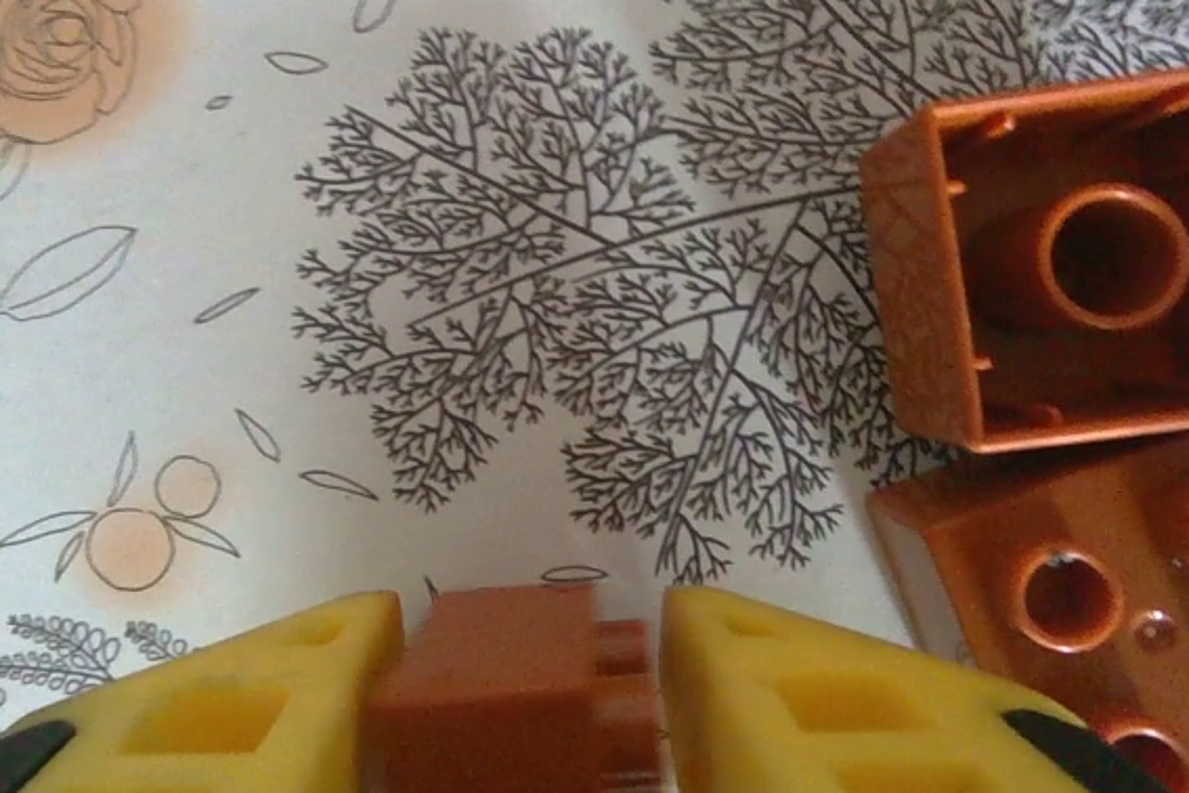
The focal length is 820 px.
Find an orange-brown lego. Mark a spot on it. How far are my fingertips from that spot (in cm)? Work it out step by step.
Where the fingertips would meet: pixel (534, 630), depth ~ 9.3 cm
Orange-brown lego: pixel (514, 716), depth ~ 7.0 cm
Ahead = object depth - fingertip depth = 7.0 - 9.3 = -2.3 cm
Right of the fingertips ~ -0.2 cm
Down from the fingertips ~ -0.1 cm
Straight-line distance = sqrt(ahead**2 + right**2 + down**2) = sqrt((-2.3)**2 + (-0.2)**2 + (-0.1)**2) = 2.3 cm
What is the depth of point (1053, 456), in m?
0.08
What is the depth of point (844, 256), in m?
0.10
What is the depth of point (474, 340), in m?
0.10
